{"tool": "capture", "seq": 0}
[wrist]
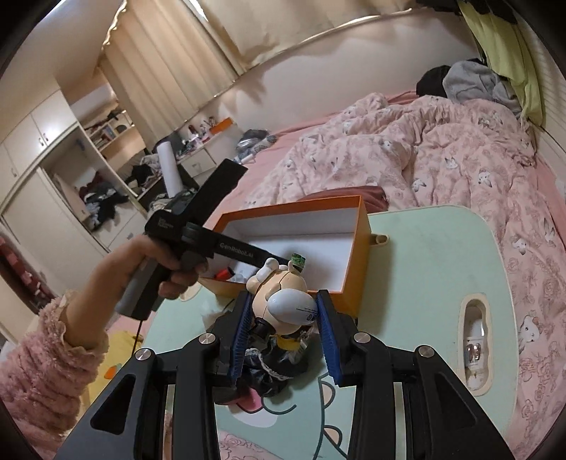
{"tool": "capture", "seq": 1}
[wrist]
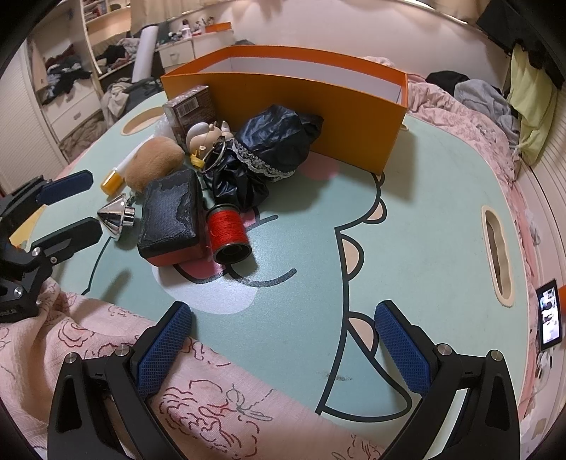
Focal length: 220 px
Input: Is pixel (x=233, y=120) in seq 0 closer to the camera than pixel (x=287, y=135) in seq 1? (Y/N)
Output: N
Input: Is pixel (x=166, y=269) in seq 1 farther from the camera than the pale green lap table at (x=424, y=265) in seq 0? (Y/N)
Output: N
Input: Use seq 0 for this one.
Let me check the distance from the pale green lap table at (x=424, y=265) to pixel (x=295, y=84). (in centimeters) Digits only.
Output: 139.6
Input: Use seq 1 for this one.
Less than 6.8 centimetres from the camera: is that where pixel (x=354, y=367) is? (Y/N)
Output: N
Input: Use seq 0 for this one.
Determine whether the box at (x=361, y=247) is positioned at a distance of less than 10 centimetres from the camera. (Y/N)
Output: N
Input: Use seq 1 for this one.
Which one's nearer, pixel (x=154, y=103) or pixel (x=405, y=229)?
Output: pixel (x=405, y=229)
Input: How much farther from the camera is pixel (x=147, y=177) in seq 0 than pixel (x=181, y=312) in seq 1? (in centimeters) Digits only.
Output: 172.1
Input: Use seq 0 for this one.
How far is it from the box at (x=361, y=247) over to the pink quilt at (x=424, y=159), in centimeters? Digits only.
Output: 57.5
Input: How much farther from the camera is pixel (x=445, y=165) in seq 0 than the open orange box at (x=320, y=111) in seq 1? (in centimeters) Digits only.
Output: 36.4
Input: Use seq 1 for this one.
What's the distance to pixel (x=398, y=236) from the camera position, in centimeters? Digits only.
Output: 13.4
